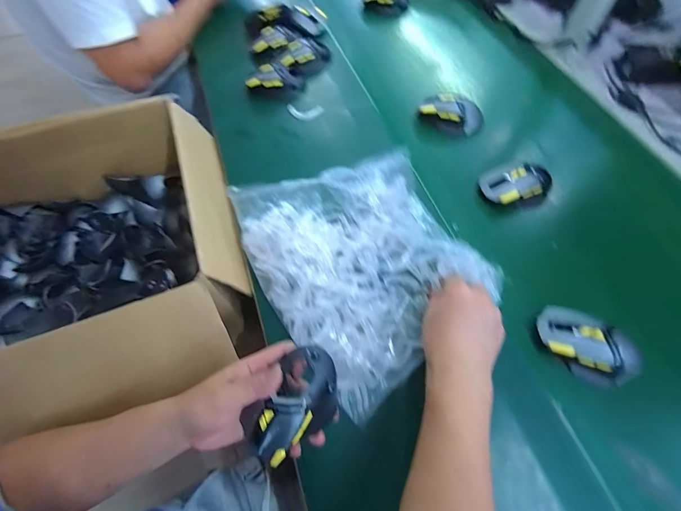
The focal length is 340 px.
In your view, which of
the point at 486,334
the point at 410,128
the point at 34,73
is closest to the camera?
the point at 486,334

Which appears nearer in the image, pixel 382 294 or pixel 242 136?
pixel 382 294

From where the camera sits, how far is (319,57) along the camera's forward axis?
69.3cm

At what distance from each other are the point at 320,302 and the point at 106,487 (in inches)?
11.20

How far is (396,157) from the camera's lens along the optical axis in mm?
528

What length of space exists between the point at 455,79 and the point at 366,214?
24.04 inches

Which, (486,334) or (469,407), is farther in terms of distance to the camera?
(486,334)

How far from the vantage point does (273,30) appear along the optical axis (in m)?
0.705

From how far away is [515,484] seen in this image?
1.189ft

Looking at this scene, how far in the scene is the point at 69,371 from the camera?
389 mm

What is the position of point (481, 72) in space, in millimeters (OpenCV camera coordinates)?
(353, -457, 844)

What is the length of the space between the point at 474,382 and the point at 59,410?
18.31 inches

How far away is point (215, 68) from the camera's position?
736 millimetres

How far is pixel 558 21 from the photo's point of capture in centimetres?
75.3

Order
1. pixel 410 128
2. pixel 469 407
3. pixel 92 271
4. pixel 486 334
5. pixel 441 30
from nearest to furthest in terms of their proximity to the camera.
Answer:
pixel 469 407
pixel 486 334
pixel 92 271
pixel 410 128
pixel 441 30

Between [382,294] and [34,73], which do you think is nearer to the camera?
[382,294]

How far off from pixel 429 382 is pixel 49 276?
1.959ft

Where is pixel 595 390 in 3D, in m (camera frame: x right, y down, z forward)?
(0.334, 0.177, 0.442)

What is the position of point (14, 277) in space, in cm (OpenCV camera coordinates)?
(-52.5, 3.5, 54.3)

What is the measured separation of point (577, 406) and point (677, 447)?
132 millimetres

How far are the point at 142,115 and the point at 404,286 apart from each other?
514mm

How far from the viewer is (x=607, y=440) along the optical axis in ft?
1.301

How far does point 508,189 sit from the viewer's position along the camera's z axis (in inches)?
20.30
